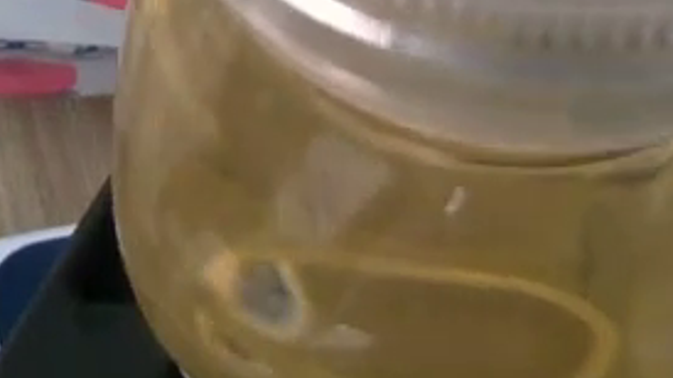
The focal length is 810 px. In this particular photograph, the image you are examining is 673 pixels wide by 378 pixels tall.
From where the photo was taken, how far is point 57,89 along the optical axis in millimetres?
247

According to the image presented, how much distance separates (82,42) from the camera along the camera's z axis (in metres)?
0.214

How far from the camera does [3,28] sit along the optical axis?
20.5 centimetres

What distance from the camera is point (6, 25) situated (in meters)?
0.204

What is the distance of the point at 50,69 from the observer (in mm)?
236

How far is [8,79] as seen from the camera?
0.233 metres
